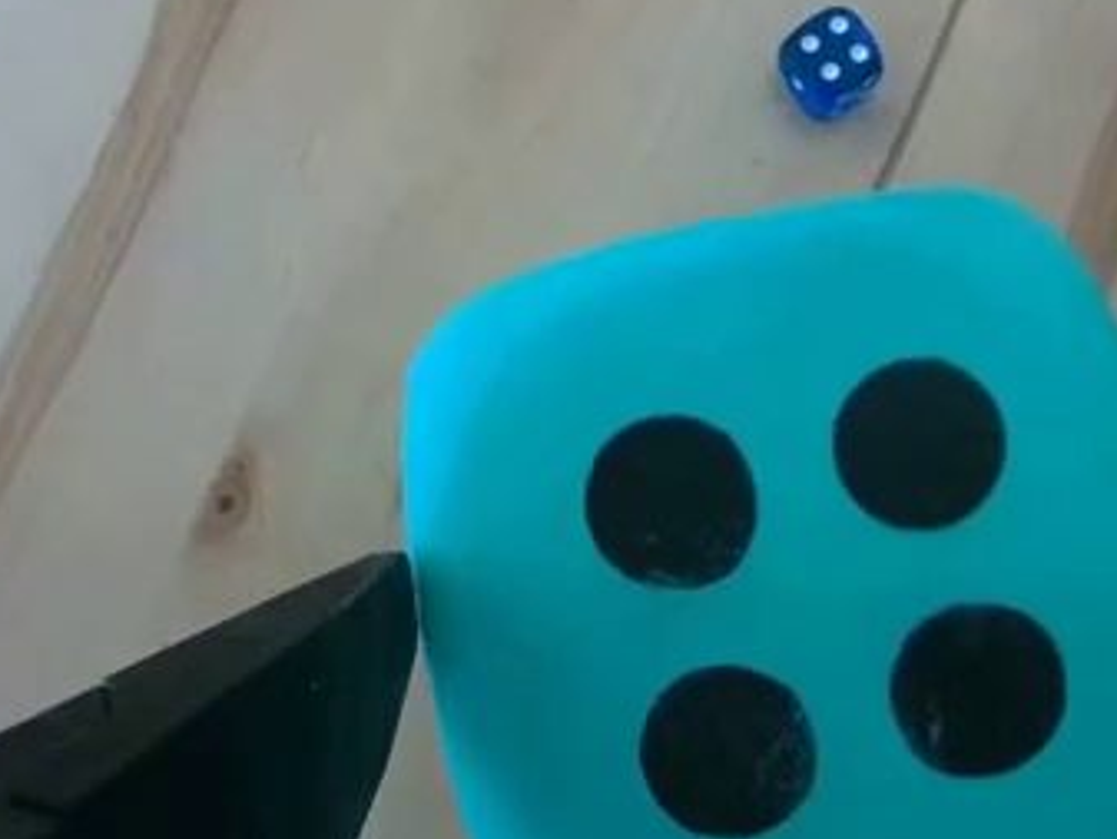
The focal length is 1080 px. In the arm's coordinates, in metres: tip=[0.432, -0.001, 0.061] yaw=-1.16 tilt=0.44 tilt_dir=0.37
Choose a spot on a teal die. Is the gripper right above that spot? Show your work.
Teal die: pixel (800, 538)
Where the gripper would land: (806, 590)
Error right in the picture ≈ -0.001 m
Error up in the picture ≈ 0.005 m
Picture right, in the arm's axes = (cos(yaw), sin(yaw)) = (cos(-1.16), sin(-1.16)) = (0.399, -0.917)
Picture up, in the arm's axes = (-sin(yaw), cos(yaw)) = (0.917, 0.399)
Move = error right * picture right + error up * picture up = -0.001 * (0.399, -0.917) + 0.005 * (0.917, 0.399) = (0.004, 0.003) m
Goal = tip + move = (0.432, -0.001) + (0.004, 0.003) = (0.436, 0.002) m
Length of the move = sqrt(0.004^2 + 0.003^2) = 0.005 m
Lined up (within 0.02 m)? 0.005 < 0.02, so yes
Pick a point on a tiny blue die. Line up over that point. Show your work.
Tiny blue die: pixel (826, 51)
Where the gripper would land: (806, 590)
Error right in the picture ≈ 0.010 m
Error up in the picture ≈ 0.084 m
Picture right, in the arm's axes = (cos(yaw), sin(yaw)) = (cos(-1.16), sin(-1.16)) = (0.399, -0.917)
Picture up, in the arm's axes = (-sin(yaw), cos(yaw)) = (0.917, 0.399)
Move = error right * picture right + error up * picture up = 0.010 * (0.399, -0.917) + 0.084 * (0.917, 0.399) = (0.081, 0.024) m
Goal = tip + move = (0.432, -0.001) + (0.081, 0.024) = (0.513, 0.023) m
Length of the move = sqrt(0.081^2 + 0.024^2) = 0.084 m
Lined up before moving (within 0.02 m)? 0.084 >= 0.02, so no
